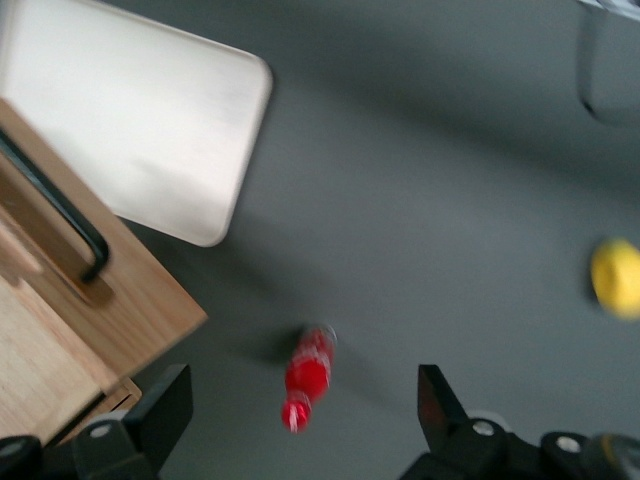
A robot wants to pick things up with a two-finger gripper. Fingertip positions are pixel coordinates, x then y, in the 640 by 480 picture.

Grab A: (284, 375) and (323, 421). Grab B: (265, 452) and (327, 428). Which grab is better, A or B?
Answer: A

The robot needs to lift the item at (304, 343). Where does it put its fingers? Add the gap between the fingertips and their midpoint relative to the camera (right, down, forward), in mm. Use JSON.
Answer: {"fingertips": [[283, 385], [315, 417]], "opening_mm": 49, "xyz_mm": [-27, 171, 408]}

